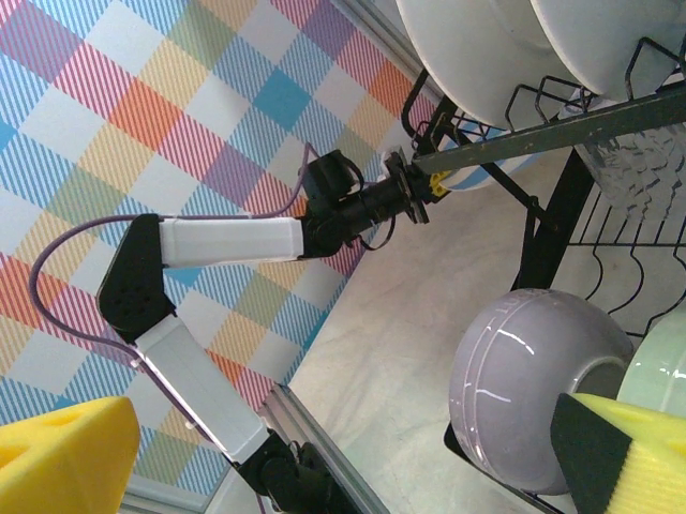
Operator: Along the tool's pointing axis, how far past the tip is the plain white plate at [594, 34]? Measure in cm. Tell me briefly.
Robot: 14.8 centimeters along the approach axis.
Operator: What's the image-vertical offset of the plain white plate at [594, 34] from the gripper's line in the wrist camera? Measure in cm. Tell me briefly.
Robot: 8.0 centimeters up.
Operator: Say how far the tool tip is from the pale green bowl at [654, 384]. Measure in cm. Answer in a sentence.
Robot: It's 18.8 centimeters.
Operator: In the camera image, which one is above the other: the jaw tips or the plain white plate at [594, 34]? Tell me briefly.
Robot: In the camera image, the plain white plate at [594, 34] is above the jaw tips.
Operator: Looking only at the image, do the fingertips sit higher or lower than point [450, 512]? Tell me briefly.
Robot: The fingertips are higher in the image.
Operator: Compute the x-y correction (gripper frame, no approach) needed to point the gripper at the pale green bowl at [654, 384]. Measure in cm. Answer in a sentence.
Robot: Shift 15.1 centimeters right and 7.1 centimeters down.
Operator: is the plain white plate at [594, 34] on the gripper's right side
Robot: yes
